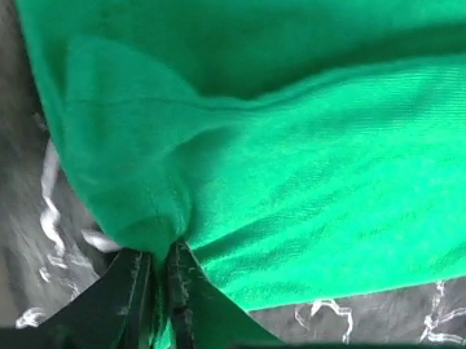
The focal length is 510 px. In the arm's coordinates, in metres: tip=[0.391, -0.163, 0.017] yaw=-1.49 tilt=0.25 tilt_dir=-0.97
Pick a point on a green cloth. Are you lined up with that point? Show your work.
Green cloth: pixel (308, 75)
Where the gripper would land: (160, 246)
Gap right in the image ≈ 0.035 m
Gap up in the image ≈ 0.056 m
Image right, in the arm's axes = (cos(yaw), sin(yaw)) = (cos(-1.49), sin(-1.49)) = (0.081, -0.997)
Image up, in the arm's axes = (-sin(yaw), cos(yaw)) = (0.997, 0.081)
Move = gap right × image right + gap up × image up = 0.035 × (0.081, -0.997) + 0.056 × (0.997, 0.081) = (0.059, -0.030) m
Target = tip + move = (0.391, -0.163) + (0.059, -0.030) = (0.450, -0.193) m
Distance to move = √(0.059² + (-0.030)²) = 0.066 m
Lined up (within 0.02 m)? 0.066 ≥ 0.02, so no
